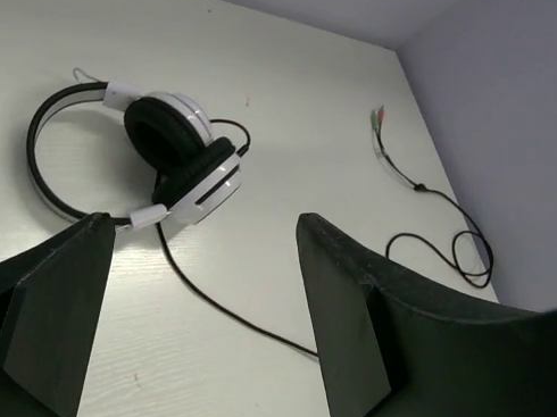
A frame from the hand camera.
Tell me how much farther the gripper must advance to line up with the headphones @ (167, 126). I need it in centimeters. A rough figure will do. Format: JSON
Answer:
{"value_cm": 22}
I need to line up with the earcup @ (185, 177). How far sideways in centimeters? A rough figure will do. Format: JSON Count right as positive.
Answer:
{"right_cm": -3}
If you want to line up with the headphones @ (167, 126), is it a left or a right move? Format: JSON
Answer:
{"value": "left"}
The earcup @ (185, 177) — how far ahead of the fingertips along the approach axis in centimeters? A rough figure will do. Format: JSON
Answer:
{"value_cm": 18}
